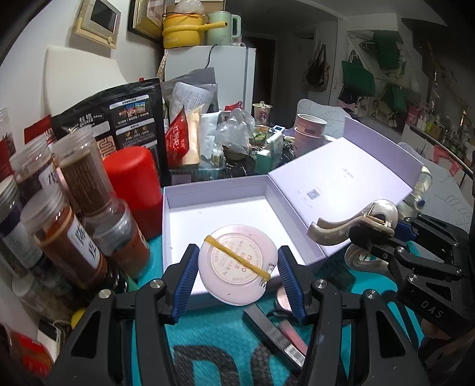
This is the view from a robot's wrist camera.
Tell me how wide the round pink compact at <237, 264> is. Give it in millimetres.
About 49 mm, judging by the image.
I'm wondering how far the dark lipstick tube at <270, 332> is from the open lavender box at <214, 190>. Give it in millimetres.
The distance is about 283 mm.
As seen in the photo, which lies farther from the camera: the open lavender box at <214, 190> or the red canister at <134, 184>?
The more distant is the open lavender box.
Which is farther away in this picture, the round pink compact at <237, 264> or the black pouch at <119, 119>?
I think the black pouch.
